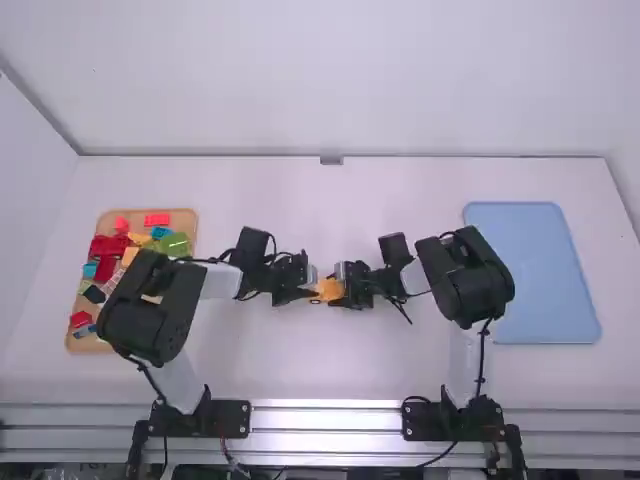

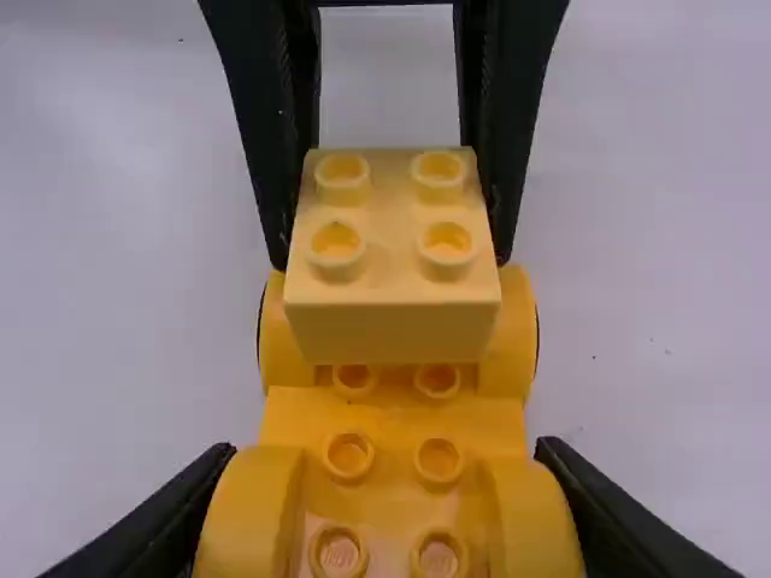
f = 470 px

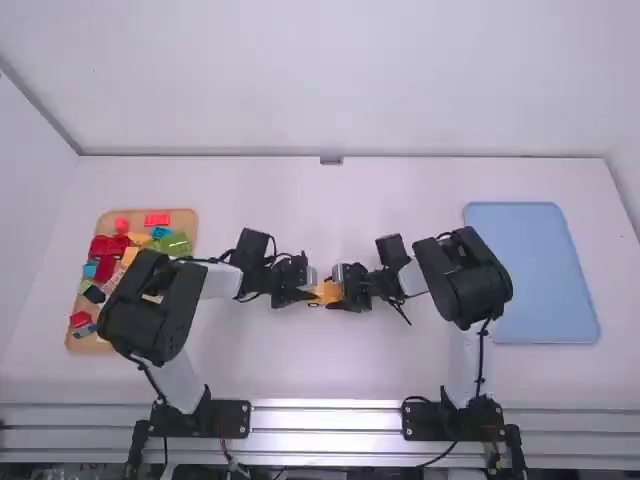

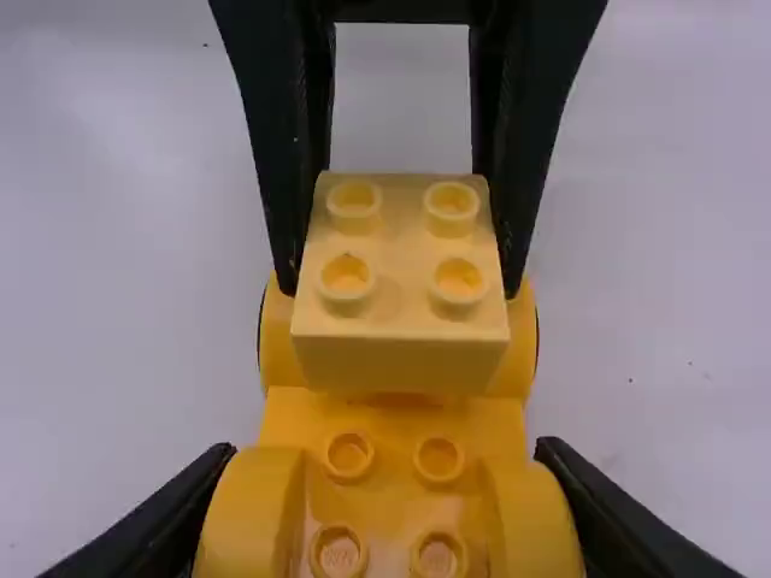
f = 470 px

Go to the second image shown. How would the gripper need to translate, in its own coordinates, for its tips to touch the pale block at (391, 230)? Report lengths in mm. Right 0 millimetres, up 49 millimetres and forward 3 millimetres
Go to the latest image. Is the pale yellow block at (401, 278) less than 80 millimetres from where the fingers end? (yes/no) Yes
